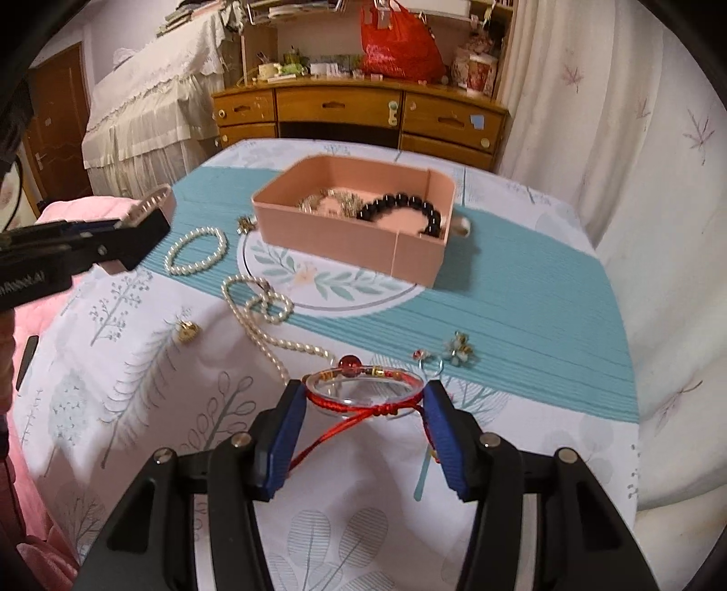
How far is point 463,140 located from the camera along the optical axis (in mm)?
764

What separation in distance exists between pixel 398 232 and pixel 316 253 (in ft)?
0.272

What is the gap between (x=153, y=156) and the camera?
3.199 ft

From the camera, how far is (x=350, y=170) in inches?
11.61

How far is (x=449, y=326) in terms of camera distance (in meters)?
0.205

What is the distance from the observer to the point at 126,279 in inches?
8.91

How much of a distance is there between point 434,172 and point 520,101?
65.4 cm

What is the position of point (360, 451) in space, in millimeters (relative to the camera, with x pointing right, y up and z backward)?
(-2, -81, -150)

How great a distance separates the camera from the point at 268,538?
113 millimetres

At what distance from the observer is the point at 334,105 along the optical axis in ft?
2.581

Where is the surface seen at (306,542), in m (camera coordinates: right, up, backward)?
(-0.032, -0.127, -0.114)

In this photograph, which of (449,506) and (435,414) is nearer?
(435,414)

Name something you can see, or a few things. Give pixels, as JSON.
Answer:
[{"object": "red cord bangle", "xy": [363, 387]}, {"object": "pearl strand", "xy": [268, 318]}]

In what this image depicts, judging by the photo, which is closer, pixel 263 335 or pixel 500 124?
pixel 263 335

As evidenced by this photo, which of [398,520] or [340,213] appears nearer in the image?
[398,520]

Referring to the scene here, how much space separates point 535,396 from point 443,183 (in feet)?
0.727

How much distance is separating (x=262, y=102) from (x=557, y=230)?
110.2cm

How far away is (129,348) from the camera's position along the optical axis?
7.04 inches
